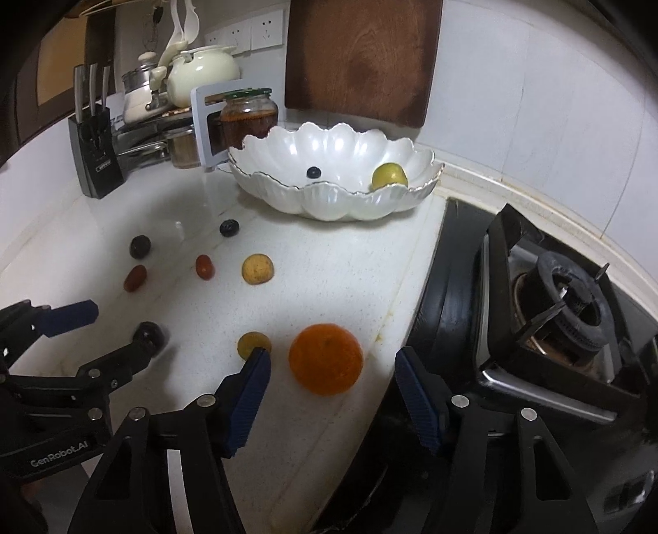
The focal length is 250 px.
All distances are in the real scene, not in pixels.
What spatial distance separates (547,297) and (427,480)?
166 millimetres

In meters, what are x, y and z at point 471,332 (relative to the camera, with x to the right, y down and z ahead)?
(0.113, 0.041, 0.182)

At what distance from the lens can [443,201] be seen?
35.2cm

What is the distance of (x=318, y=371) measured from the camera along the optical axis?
0.13 m

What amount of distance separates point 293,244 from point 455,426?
0.22 metres

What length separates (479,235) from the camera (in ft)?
0.94

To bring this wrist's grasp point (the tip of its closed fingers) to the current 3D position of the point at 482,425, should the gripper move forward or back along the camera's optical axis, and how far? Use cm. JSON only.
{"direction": "back", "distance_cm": 7.2}

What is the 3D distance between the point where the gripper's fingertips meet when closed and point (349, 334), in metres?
0.02

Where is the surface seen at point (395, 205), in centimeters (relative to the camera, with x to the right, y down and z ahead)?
(6.2, -7.5, 23.6)

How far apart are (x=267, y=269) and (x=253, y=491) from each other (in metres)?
0.17

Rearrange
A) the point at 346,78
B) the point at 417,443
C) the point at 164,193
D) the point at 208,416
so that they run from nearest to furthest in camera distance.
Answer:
the point at 208,416
the point at 417,443
the point at 346,78
the point at 164,193

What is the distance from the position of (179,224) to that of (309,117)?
33.4 cm

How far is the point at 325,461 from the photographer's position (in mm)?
121

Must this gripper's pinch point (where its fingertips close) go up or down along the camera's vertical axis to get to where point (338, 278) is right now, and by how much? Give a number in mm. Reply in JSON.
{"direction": "up", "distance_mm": 40}

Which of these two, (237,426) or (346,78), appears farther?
(346,78)

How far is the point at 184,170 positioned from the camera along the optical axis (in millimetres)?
423

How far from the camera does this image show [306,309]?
0.20m

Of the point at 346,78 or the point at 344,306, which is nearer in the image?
the point at 344,306

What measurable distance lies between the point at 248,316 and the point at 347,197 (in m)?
0.13

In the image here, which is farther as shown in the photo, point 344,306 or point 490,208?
point 490,208

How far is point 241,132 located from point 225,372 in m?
0.36

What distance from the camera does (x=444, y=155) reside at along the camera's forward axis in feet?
1.21

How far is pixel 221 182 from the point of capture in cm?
36.6

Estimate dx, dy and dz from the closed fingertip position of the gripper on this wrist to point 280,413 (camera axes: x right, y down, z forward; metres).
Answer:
(-0.033, 0.045, 0.011)

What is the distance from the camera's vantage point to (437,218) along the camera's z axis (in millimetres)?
311

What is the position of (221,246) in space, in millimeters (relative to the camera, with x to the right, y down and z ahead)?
(-117, -39, 250)

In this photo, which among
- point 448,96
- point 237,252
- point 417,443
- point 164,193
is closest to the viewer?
point 417,443
